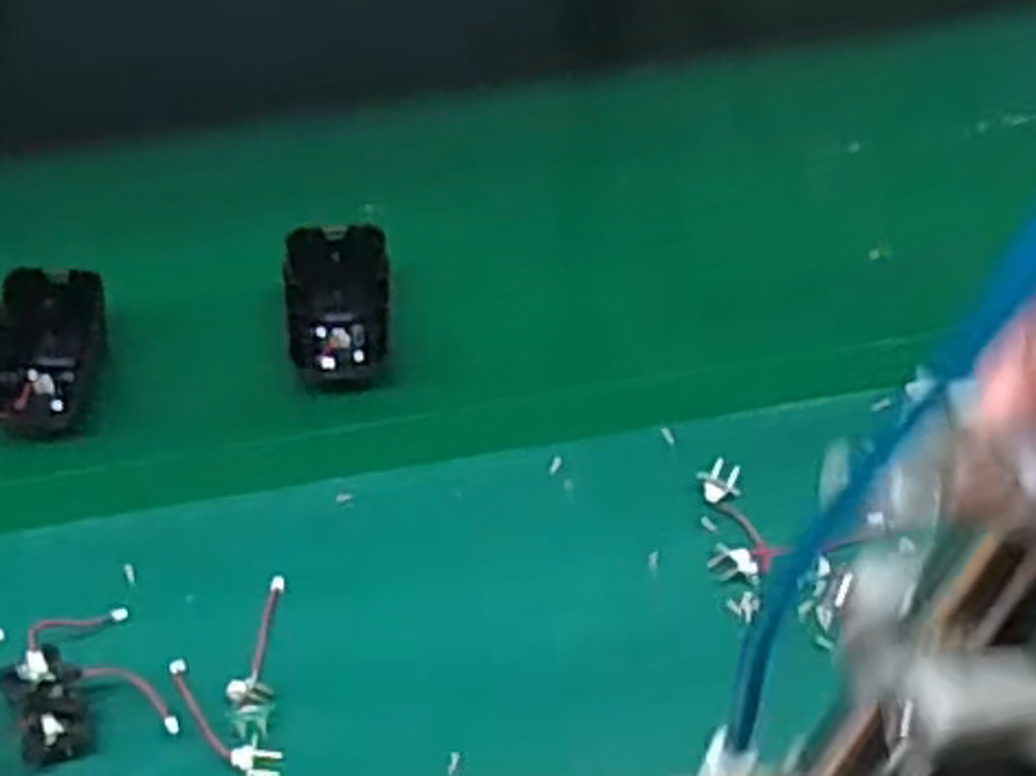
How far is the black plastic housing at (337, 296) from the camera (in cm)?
54.0
